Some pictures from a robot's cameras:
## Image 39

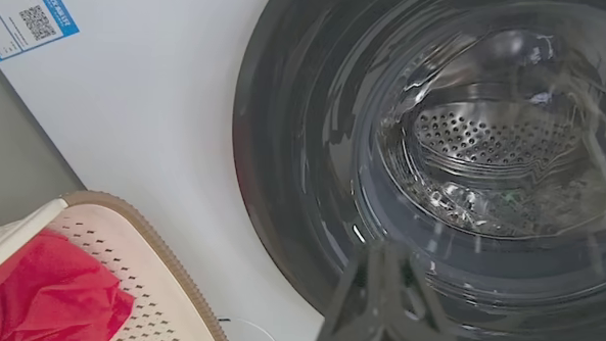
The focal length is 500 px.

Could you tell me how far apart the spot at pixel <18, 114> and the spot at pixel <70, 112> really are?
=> 2.5 in.
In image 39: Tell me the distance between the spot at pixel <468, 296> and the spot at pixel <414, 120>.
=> 8.0 in.
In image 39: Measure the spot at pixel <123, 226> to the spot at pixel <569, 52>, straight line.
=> 16.7 in.
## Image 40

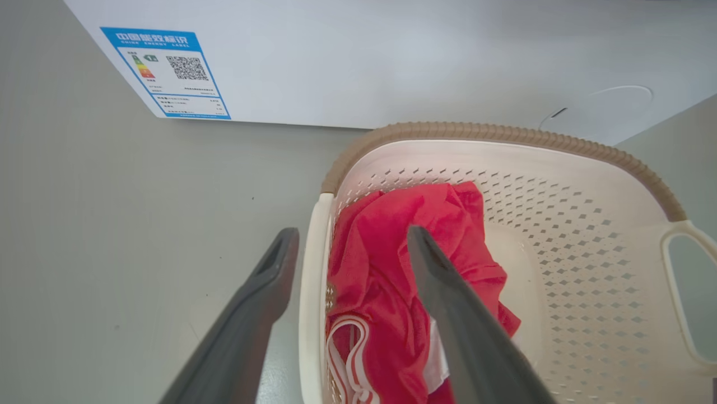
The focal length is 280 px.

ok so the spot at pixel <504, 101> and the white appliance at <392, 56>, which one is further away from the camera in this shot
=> The spot at pixel <504, 101>.
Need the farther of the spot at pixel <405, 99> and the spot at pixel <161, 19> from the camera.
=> The spot at pixel <405, 99>.
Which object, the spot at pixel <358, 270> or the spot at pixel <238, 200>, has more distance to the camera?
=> The spot at pixel <238, 200>.
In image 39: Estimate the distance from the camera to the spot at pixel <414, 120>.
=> 18.1 in.
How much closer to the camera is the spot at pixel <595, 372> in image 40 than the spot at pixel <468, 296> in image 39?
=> 10.7 in.
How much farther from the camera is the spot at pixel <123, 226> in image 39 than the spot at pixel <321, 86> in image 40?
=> 9.4 in.
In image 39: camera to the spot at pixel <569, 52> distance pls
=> 15.1 in.
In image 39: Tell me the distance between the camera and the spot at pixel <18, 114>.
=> 22.1 in.
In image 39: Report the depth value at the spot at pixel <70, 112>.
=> 21.2 in.
